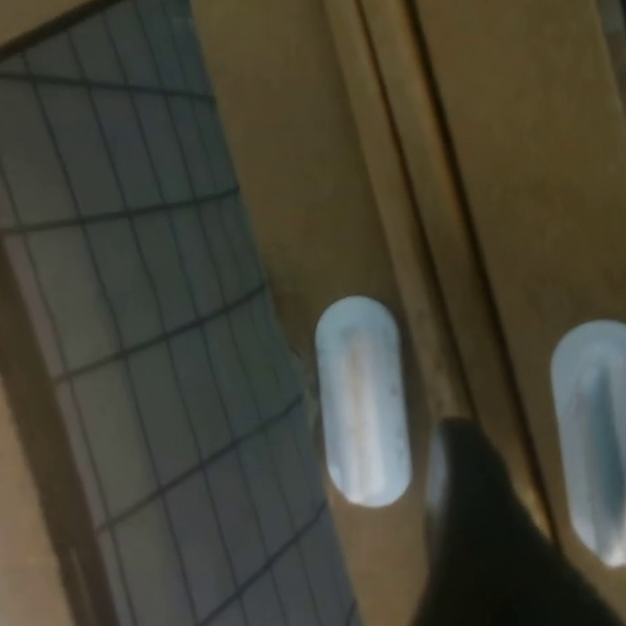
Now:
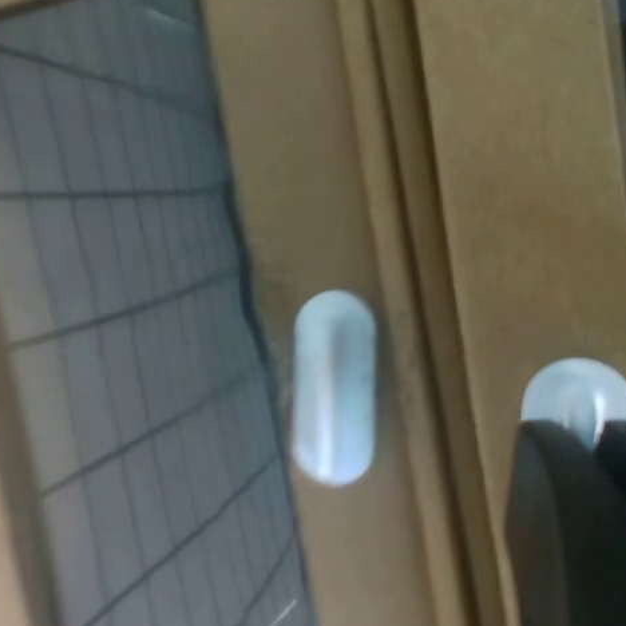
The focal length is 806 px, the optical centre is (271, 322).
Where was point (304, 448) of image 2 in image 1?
[335, 469]
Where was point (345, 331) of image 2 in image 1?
[367, 338]
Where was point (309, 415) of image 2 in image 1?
[337, 432]
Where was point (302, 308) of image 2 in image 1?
[321, 318]
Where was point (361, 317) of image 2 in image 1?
[382, 322]
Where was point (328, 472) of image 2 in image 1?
[362, 493]
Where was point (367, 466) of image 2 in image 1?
[405, 484]
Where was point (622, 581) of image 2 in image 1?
on the gripper
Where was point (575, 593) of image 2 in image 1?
on the gripper
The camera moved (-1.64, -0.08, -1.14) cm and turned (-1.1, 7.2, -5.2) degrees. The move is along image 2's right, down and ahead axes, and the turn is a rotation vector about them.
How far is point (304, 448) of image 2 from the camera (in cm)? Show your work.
In image 1: (335, 469)
Lens distortion: small
With the camera's turn undone = (335, 469) rotated by (1.1, -7.2, 5.2) degrees = (221, 454)
Shift in x = 221 − 304 = -83 px
Pixels from centre = 221 − 271 = -50 px
Depth = (focal length × move right − pixels from centre × move ahead) ÷ shift = (806 × (-1.64) − (-50) × (-1.14)) ÷ (-83) = (-1321.84 − 57) ÷ (-83) = -1378.84 ÷ (-83) = 16.6 cm
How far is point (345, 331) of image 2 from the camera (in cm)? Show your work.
In image 1: (367, 338)
Lens distortion: small
With the camera's turn undone = (367, 338) rotated by (1.1, -7.2, 5.2) degrees = (264, 326)
Shift in x = 264 − 345 = -81 px
Pixels from centre = 264 − 271 = -7 px
Depth = (focal length × move right − pixels from centre × move ahead) ÷ shift = (806 × (-1.64) − (-7) × (-1.14)) ÷ (-81) = (-1321.84 − 7.98) ÷ (-81) = -1329.82 ÷ (-81) = 16.4 cm
